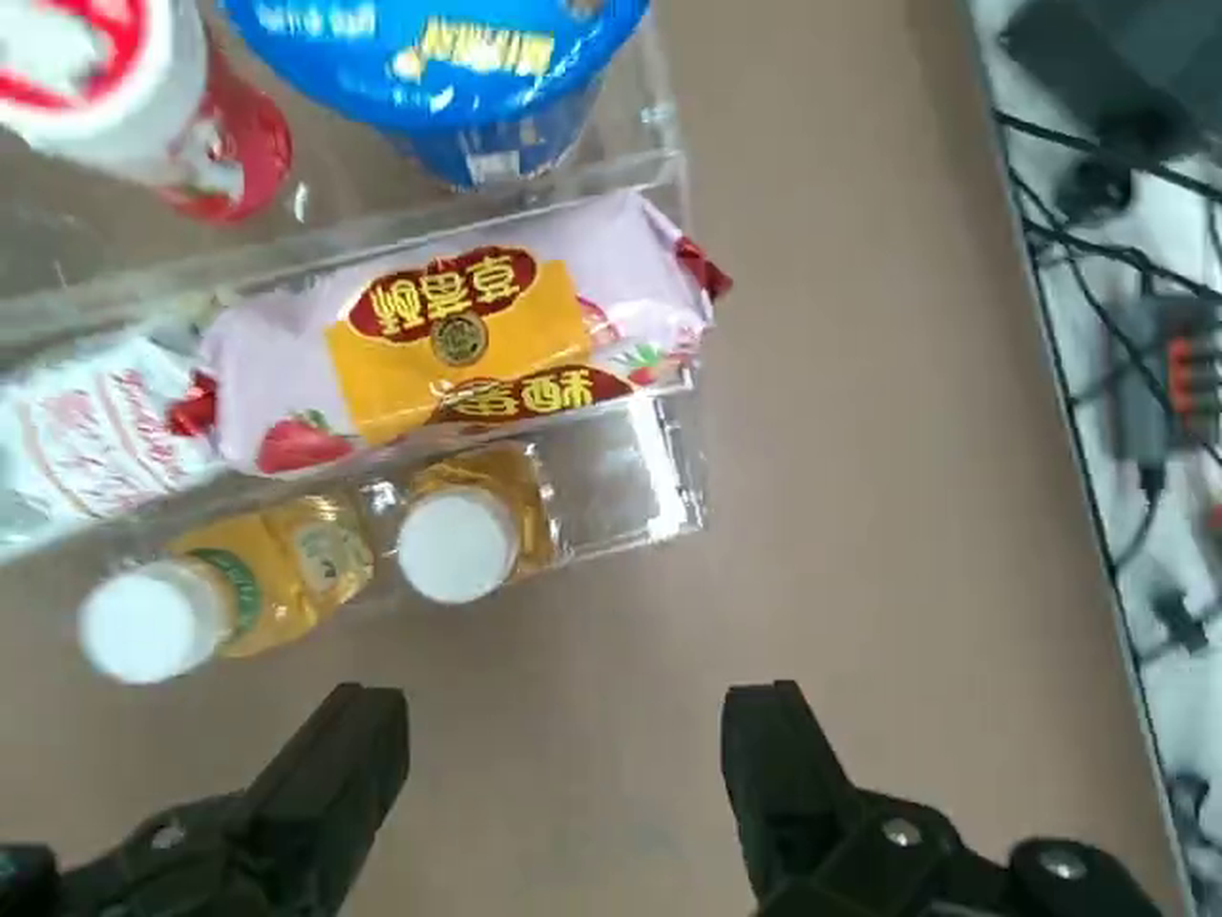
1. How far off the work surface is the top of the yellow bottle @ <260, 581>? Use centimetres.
about 16.2 centimeters
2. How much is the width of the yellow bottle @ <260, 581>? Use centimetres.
about 5.6 centimeters
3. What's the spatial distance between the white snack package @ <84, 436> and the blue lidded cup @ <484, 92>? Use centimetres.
about 18.0 centimeters
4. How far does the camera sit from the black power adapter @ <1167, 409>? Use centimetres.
about 41.7 centimeters
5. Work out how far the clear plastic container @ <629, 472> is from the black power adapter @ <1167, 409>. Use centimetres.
about 30.9 centimeters
